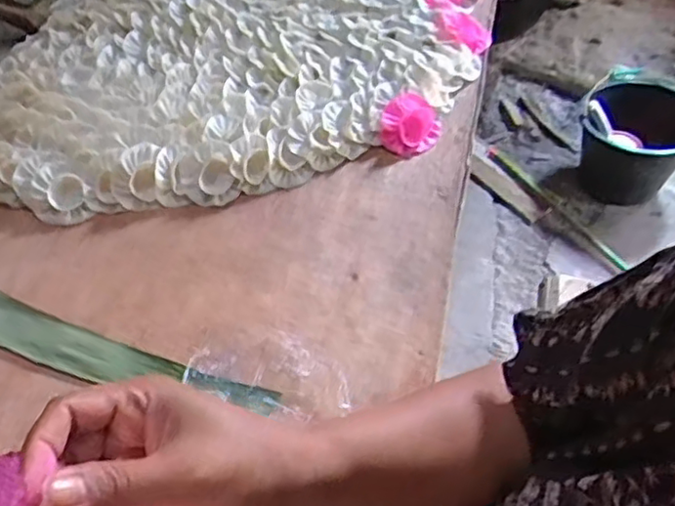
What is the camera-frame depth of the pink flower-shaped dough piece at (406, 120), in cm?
78.1
